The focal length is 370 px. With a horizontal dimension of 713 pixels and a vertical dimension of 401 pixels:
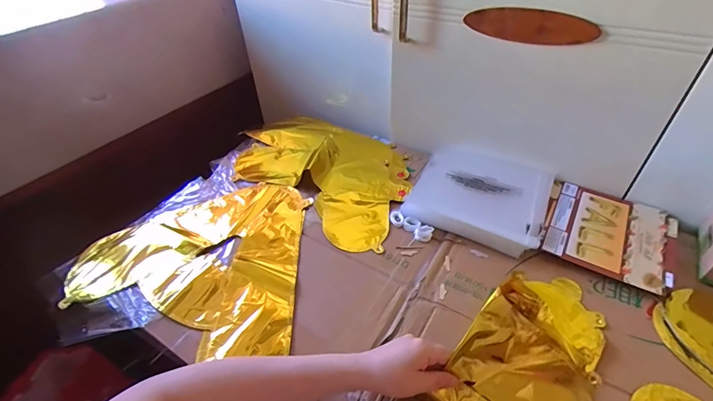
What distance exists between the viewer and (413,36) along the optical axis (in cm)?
67.5

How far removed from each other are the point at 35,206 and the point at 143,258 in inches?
19.35

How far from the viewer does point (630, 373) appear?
0.45m

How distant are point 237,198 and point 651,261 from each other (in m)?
0.69

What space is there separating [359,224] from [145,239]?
1.210 ft

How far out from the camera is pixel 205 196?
2.395ft

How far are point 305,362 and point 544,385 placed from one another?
243 mm

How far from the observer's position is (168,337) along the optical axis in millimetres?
518

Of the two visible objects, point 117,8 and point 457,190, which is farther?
point 117,8

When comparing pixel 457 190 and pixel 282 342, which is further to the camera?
pixel 457 190

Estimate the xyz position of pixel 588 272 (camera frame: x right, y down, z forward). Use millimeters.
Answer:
(350, 108, 561)

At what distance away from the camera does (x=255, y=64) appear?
105.2cm

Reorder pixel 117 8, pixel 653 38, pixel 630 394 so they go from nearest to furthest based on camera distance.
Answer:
pixel 630 394 < pixel 653 38 < pixel 117 8

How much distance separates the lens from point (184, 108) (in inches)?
40.94

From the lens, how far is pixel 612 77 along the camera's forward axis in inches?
22.17

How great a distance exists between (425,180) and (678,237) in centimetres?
41.6

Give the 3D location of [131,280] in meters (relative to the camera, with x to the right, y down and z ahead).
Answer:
(-0.360, 0.128, 0.596)

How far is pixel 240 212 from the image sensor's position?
2.208 feet

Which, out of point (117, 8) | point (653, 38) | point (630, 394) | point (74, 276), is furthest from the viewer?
point (117, 8)

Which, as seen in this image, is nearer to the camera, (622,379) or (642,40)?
(622,379)

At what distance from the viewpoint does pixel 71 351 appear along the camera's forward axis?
2.994 feet

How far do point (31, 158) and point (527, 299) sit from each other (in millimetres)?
1305

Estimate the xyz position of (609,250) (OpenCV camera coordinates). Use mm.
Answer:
(393, 77, 579)
